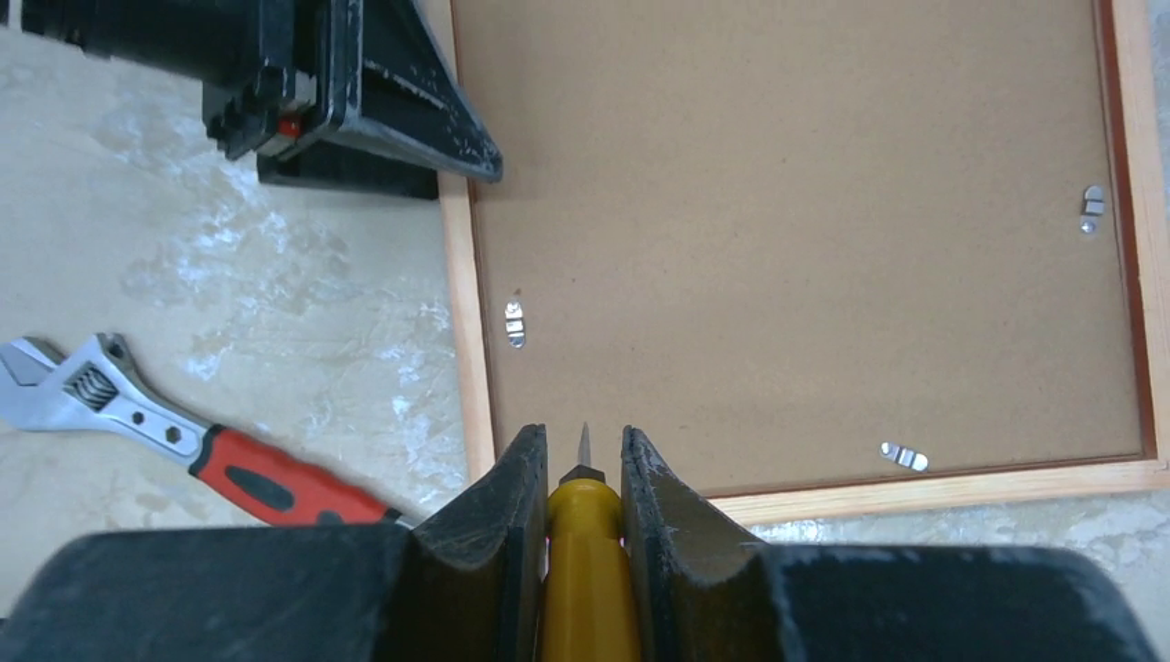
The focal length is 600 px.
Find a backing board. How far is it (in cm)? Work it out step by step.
Position in the image: (814, 283)
Edge pixels: (479, 258), (1079, 204)
Size in the image = sqrt((1079 - 479)^2 + (258 - 204)^2) = 602 px
Actual size ≈ 29.4 cm
Distance from the camera = focal length * actual size / size in the image = 600 * 29.4 / 602 = 29.3 cm
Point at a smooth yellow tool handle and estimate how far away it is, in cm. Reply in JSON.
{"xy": [591, 617], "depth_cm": 8.9}
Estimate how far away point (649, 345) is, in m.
0.297
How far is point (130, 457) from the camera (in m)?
0.319
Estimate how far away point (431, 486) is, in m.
0.310
